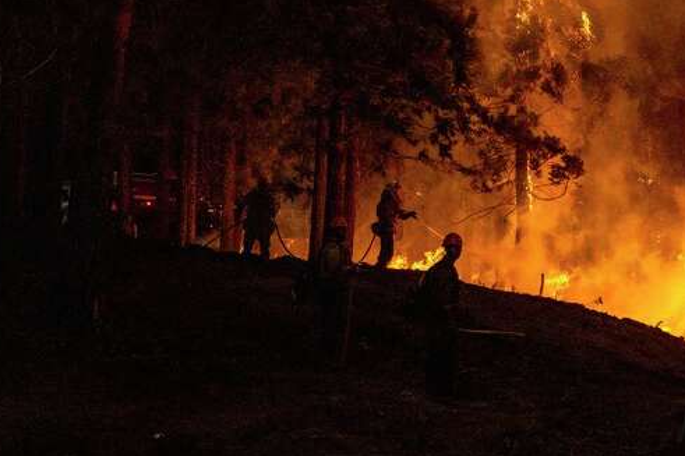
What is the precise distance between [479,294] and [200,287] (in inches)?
222

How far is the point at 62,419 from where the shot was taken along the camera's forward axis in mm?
11408

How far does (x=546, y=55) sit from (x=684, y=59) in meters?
8.10

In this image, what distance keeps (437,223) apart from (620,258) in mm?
10674

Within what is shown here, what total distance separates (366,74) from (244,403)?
37.2 feet

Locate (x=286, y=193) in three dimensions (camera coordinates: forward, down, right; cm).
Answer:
(3697, -120, -181)

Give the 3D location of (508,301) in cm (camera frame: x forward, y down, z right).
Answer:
(2106, 144, 323)

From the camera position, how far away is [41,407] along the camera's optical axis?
38.5 feet

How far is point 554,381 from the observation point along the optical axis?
47.8 ft

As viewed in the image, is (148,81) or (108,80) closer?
(108,80)

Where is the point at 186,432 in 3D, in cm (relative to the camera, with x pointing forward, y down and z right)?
(1099, 194, -146)

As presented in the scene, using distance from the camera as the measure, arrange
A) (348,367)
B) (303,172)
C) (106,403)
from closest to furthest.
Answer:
(106,403)
(348,367)
(303,172)

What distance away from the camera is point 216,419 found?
38.1ft

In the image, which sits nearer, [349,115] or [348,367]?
[348,367]

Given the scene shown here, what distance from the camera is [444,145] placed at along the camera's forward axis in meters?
24.2

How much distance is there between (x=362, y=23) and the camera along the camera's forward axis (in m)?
20.2

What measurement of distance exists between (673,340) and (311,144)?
42.7 feet

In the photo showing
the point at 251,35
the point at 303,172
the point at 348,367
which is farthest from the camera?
the point at 303,172

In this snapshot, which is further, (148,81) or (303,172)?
(303,172)

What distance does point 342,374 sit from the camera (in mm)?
13939

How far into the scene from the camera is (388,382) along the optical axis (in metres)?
13.7

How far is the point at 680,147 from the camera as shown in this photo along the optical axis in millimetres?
49564

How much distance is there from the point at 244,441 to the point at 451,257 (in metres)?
3.40
